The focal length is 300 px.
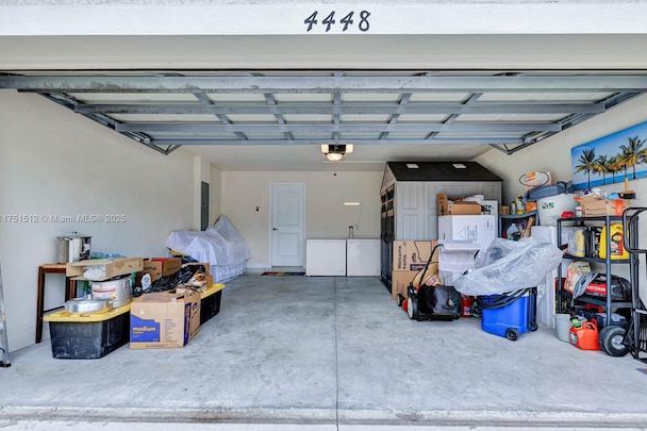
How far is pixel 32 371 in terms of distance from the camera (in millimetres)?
2372

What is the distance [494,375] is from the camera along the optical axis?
2.25m

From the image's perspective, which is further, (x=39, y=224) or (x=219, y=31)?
(x=39, y=224)

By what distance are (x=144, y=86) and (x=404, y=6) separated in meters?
2.09

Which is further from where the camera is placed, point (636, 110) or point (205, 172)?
point (205, 172)

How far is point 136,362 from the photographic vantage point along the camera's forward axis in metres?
2.52

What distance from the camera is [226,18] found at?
1751 mm

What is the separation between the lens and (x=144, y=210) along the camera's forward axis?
4600 millimetres

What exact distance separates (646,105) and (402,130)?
2257 mm

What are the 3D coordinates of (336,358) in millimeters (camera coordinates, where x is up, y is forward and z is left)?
(-1223, 2586, -116)

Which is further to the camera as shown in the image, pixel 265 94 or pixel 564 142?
pixel 564 142

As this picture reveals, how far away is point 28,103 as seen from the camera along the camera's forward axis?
2.90m

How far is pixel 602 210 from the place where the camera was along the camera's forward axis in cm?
273

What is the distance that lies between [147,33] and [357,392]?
2.57m

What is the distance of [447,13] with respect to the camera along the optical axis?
1.70 meters

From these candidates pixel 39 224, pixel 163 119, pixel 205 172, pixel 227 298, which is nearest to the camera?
pixel 39 224

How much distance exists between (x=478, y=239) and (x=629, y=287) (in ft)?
6.03

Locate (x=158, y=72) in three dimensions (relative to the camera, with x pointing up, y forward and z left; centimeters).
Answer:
(114, 247, 132)

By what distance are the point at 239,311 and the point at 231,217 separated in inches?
159

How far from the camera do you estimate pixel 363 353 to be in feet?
8.76

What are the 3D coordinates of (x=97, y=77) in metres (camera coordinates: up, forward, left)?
(1.09, 2.46, 1.79)

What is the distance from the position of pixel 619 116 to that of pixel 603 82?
0.98 meters

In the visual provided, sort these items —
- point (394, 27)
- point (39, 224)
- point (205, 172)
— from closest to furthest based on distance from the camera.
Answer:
point (394, 27), point (39, 224), point (205, 172)
